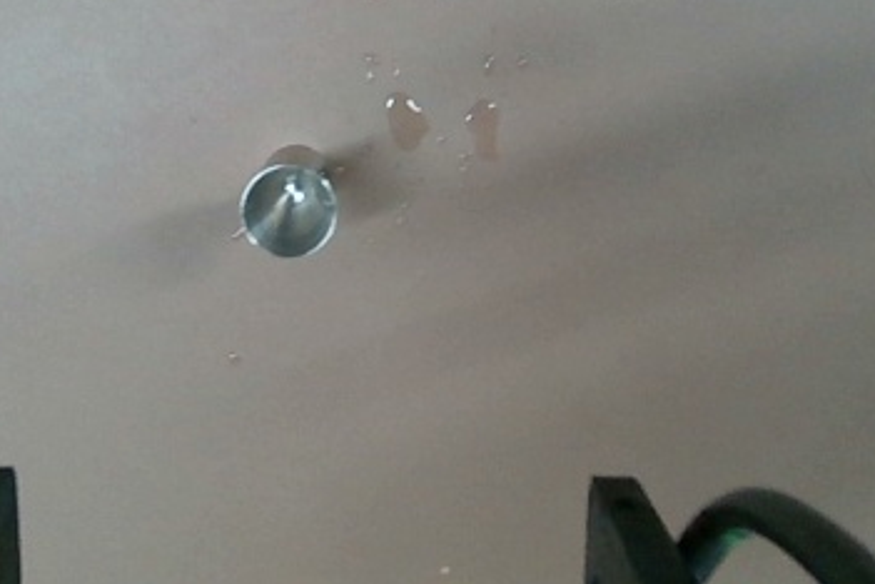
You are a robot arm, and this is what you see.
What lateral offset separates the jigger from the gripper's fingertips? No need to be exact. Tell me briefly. Something like 3 centimetres left.
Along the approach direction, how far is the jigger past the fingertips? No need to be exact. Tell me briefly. About 34 centimetres.
